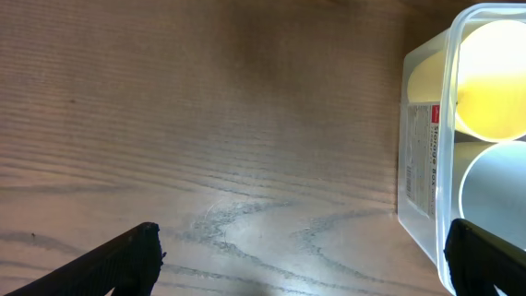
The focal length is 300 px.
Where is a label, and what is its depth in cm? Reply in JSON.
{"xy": [421, 129], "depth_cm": 22.5}
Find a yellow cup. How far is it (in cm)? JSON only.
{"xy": [508, 66], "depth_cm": 21.6}
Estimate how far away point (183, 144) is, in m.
0.263
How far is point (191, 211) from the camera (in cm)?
26.9
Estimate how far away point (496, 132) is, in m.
0.201
